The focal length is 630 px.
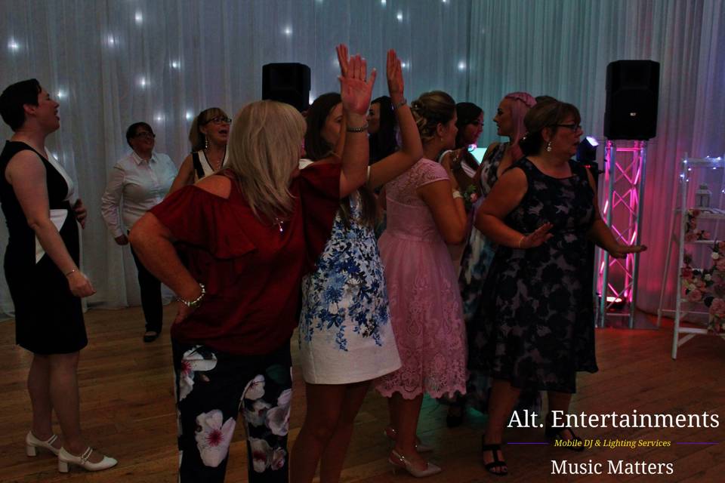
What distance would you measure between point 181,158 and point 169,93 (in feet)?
1.80

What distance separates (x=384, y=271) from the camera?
2023mm

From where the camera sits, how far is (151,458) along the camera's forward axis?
2.58 meters

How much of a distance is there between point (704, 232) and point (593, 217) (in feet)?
6.60

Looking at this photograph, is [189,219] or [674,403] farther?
[674,403]

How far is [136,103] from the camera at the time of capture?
5.20 meters

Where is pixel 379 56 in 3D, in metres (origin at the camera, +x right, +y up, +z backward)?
(0.17, 1.89, -6.46)

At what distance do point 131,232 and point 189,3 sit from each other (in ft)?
14.6

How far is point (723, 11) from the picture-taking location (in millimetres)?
4590

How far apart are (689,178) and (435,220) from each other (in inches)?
135

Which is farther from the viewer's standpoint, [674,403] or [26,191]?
[674,403]

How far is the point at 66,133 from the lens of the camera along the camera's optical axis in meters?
4.94

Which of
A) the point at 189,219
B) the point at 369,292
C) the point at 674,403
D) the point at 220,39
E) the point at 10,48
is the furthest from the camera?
the point at 220,39

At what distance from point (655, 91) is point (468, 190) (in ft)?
8.56

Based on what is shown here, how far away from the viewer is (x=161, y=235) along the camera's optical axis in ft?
4.73

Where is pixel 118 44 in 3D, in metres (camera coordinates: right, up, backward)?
(-1.94, 1.57, -5.05)

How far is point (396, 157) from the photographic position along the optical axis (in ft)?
6.33

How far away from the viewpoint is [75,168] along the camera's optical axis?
5.02 m

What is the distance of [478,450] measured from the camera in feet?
8.86

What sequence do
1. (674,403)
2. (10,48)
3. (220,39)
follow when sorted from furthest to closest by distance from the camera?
1. (220,39)
2. (10,48)
3. (674,403)

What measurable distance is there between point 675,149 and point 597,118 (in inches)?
28.7

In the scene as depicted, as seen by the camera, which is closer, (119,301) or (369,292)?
(369,292)

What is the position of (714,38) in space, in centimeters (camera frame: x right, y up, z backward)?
(258, 149, -465)
